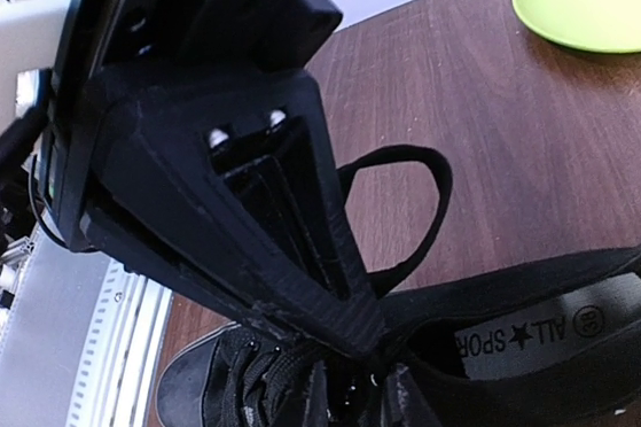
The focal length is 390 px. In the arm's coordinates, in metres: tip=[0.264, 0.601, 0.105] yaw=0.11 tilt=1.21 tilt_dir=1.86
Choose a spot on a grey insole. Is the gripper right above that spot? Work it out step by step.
Grey insole: at (548, 325)
Going straight down, the gripper lands at: (384, 392)
Gap right in the picture ~ 0.055 m
Gap up in the picture ~ 0.021 m
Picture right, in the arm's axes = (cos(yaw), sin(yaw)) = (cos(0.11), sin(0.11)) = (0.994, 0.110)
Picture up, in the arm's axes = (-sin(yaw), cos(yaw)) = (-0.110, 0.994)
Move = gap right * picture right + gap up * picture up = 0.055 * (0.994, 0.110) + 0.021 * (-0.110, 0.994) = (0.052, 0.027) m
New position = tip + move = (0.264, 0.601) + (0.052, 0.027) = (0.316, 0.628) m
Length of the move = sqrt(0.052**2 + 0.027**2) = 0.059 m
Lined up (within 0.02 m)? 0.059 >= 0.02, so no
